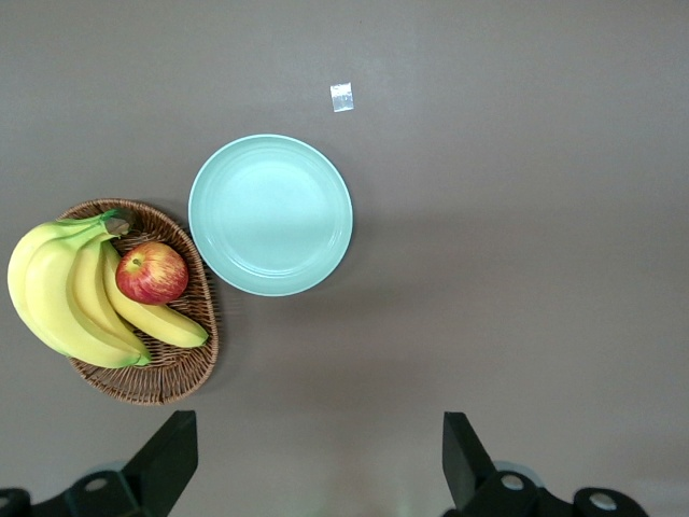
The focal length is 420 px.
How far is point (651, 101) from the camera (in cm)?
49.2
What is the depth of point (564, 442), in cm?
62.6
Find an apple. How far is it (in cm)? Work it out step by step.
Position in the image: (152, 275)
Edges: (151, 241), (151, 304)
Size in the image = 304 − 241 = 63 px
True size ≈ 7.4 cm
Depth = focal length × true size ÷ size in the image = 420 × 7.4 ÷ 63 = 49.3 cm
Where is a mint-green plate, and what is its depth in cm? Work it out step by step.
Position in the image: (271, 218)
Edges: (188, 215), (352, 215)
Size in the image = 352 − 188 = 164 px
True size ≈ 19.8 cm
Depth = focal length × true size ÷ size in the image = 420 × 19.8 ÷ 164 = 50.7 cm
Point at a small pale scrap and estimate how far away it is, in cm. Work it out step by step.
Position in the image: (340, 92)
Edges: (340, 84), (344, 110)
Size in the image = √((344 − 340)² + (110 − 84)²) = 26 px
True size ≈ 3.0 cm
Depth = focal length × true size ÷ size in the image = 420 × 3.0 ÷ 26 = 48.5 cm
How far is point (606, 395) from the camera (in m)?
0.604
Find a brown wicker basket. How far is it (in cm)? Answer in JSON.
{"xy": [176, 372], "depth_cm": 57.3}
